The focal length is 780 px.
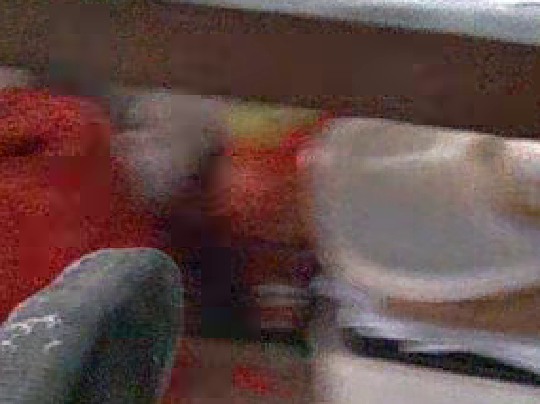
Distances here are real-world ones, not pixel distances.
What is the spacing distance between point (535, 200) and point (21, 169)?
0.66 m

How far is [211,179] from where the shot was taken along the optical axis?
1.15 m

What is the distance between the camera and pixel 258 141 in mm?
1109

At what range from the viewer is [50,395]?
67mm

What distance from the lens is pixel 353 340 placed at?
909mm

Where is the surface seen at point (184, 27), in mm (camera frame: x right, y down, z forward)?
(-54, -112, 512)

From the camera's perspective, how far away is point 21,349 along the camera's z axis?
71 millimetres

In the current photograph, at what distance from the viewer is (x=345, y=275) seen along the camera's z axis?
0.94 metres

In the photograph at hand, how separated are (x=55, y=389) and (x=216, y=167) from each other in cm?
107.1

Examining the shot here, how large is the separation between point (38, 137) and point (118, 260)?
83.1cm

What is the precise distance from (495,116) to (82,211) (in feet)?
1.63

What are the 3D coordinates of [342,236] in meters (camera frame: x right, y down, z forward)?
(0.092, 0.044, 0.978)

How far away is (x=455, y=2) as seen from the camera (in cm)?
45.4

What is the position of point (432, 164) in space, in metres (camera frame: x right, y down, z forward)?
(0.240, -0.055, 1.121)

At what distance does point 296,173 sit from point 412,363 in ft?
1.14

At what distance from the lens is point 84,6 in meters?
0.52

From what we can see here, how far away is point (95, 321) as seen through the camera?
0.07 m
